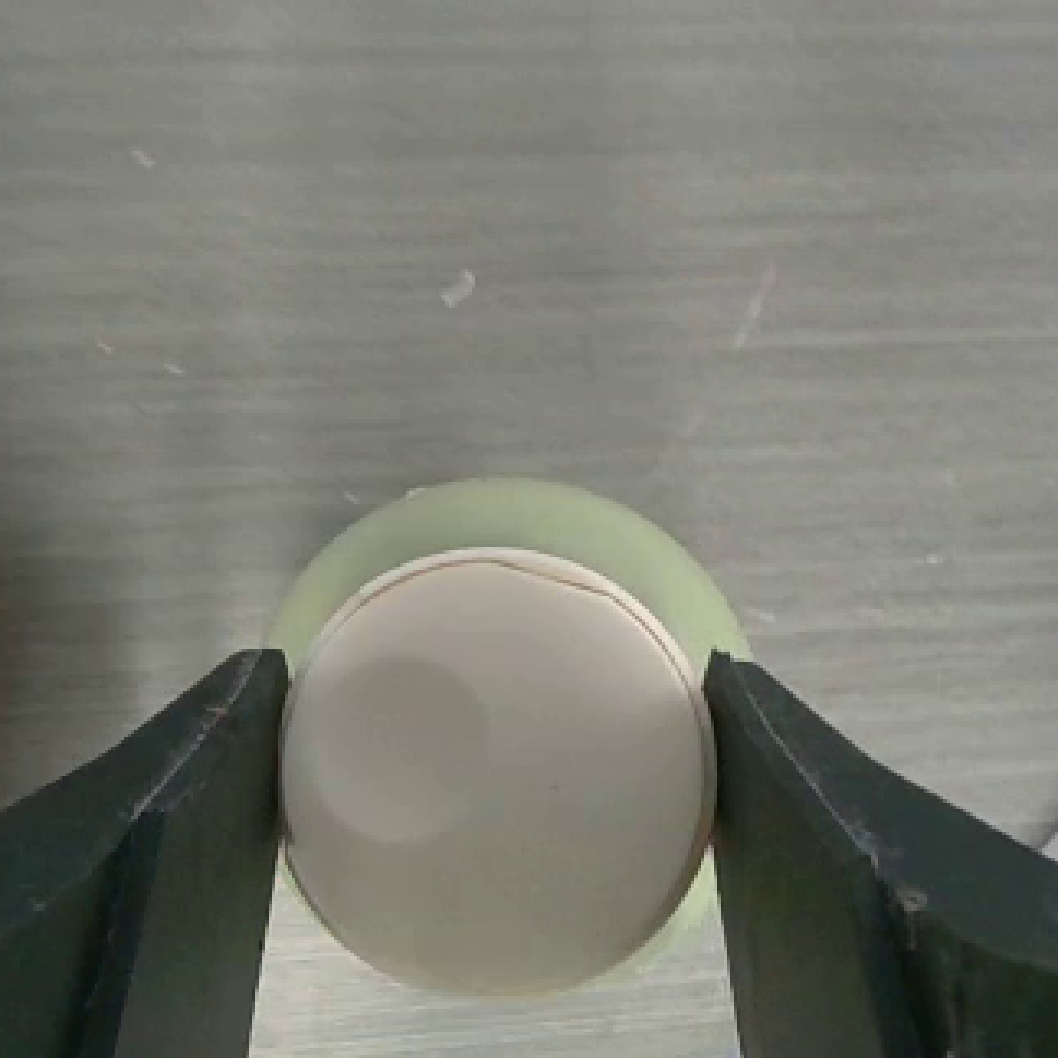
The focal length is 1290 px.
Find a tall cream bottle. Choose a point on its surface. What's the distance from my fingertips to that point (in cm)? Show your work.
Where the fingertips would meet: at (494, 686), depth ≈ 14.9 cm
Tall cream bottle: at (499, 787), depth ≈ 12.8 cm
Forward = object depth - fingertip depth = 12.8 - 14.9 = -2.1 cm
Right of the fingertips ≈ 0.1 cm
Down from the fingertips ≈ 0.8 cm
Total distance = sqrt(forward^2 + right^2 + down^2) = sqrt((-2.1)^2 + 0.1^2 + 0.8^2) = 2.2 cm
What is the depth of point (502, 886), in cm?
12.8
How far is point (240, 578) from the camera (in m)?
0.381
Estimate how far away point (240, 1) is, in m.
0.387
